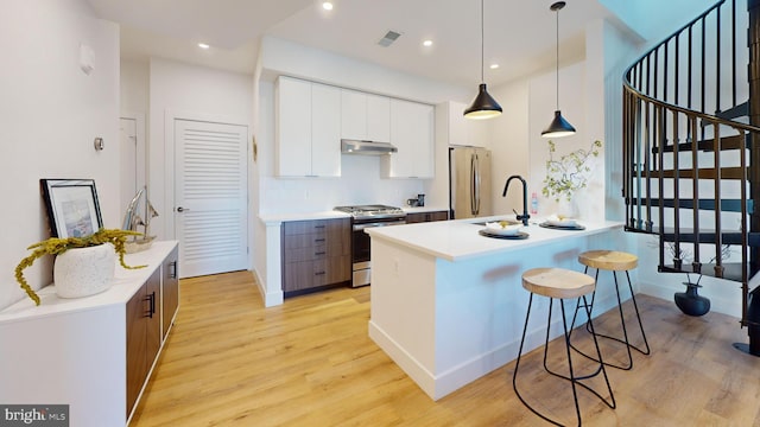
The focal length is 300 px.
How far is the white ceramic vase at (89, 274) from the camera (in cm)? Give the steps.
Edges: (53, 270), (115, 270)
Physical span ≈ 28.3 cm
Span in the image = 115 - 53 = 62 px
Distance from the camera = focal length × physical span / span in the image = 300 × 28.3 / 62 = 136.9 cm
